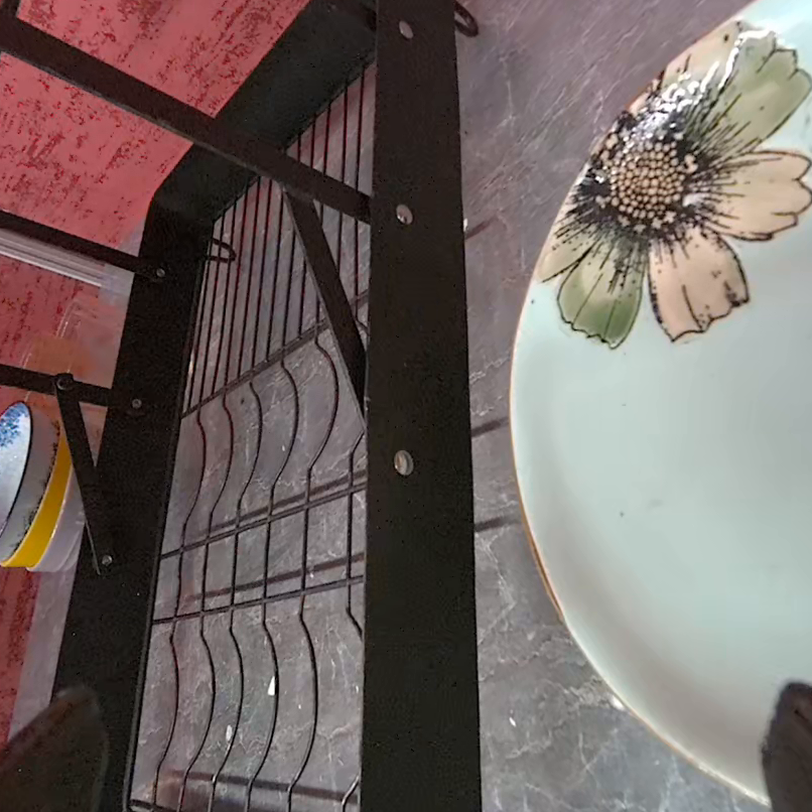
**Question:** The flower — depth? (in mm)
**Answer:** About 216 mm.

**Question:** Tell me how wide the flower is. (in mm)
**Answer:** Best guess: 62 mm.

